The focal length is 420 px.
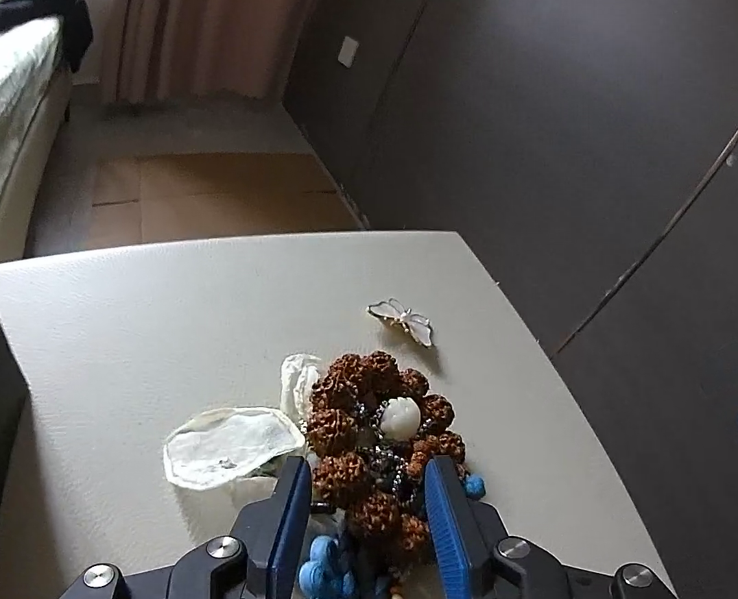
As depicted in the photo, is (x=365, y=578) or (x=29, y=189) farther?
(x=29, y=189)

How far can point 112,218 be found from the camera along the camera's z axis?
83.3 centimetres

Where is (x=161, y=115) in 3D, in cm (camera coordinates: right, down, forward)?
(-68.9, -64.8, 121.3)

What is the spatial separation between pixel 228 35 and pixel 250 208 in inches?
28.70

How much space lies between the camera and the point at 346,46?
109.0 centimetres

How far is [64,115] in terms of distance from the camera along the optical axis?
105.9cm

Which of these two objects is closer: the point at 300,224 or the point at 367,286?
the point at 367,286

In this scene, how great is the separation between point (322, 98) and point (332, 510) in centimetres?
132.4

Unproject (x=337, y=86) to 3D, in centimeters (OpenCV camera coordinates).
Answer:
(-9.0, -64.3, 115.0)

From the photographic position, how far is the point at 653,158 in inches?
18.03

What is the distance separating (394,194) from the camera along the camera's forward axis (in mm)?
970

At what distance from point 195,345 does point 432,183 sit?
2.460 ft

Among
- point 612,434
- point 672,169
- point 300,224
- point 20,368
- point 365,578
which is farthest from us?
point 300,224

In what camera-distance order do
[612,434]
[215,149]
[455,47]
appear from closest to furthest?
[612,434]
[455,47]
[215,149]

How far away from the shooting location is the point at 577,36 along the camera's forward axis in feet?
1.709

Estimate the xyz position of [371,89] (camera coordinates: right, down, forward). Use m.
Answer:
(0.007, -0.554, 1.010)

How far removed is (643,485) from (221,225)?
38.07 inches

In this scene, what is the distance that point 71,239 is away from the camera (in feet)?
2.458

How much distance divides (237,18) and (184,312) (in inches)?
54.61

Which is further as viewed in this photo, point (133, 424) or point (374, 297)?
point (374, 297)

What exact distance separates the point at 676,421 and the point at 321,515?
1.760ft

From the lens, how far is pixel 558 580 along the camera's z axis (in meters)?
0.056

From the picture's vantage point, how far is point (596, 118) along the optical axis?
52.6 centimetres
